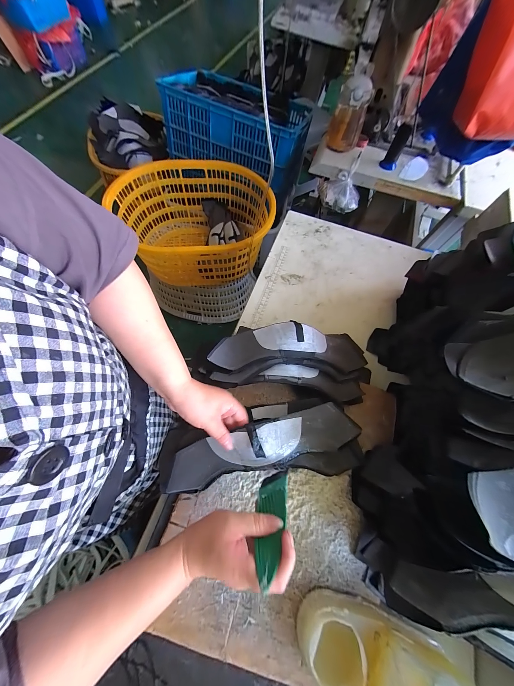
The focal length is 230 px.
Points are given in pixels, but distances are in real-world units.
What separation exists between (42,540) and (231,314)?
1.19 m

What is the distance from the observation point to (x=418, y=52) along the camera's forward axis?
3.020 feet

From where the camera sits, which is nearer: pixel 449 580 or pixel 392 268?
pixel 449 580

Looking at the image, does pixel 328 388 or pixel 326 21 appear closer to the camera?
pixel 328 388

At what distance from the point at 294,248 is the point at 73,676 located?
29.68 inches

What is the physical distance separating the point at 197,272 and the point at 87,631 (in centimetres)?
91.8

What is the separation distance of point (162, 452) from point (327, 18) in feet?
8.04

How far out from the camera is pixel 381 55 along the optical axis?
27.83 inches

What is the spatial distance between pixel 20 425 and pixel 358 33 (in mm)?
2326

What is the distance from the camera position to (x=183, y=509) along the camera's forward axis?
36.7 cm

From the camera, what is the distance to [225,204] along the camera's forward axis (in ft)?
3.63

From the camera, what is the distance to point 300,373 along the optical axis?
0.41 metres

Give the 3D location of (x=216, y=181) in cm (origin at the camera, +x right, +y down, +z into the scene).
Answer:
(-18.3, -72.9, 102.4)

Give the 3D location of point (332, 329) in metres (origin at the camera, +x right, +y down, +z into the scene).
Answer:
(0.181, -0.033, 0.543)

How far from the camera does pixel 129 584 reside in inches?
9.47

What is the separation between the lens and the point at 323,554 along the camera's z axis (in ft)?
1.17

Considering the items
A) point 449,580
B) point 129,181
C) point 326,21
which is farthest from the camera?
point 326,21

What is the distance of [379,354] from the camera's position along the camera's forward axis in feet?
1.70

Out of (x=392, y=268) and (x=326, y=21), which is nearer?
(x=392, y=268)

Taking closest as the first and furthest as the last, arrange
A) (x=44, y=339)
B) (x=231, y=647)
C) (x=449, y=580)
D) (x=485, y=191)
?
1. (x=44, y=339)
2. (x=449, y=580)
3. (x=231, y=647)
4. (x=485, y=191)

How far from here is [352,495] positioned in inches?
15.03

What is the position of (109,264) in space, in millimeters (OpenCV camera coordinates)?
(-175, -93, 270)

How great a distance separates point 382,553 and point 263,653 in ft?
0.69
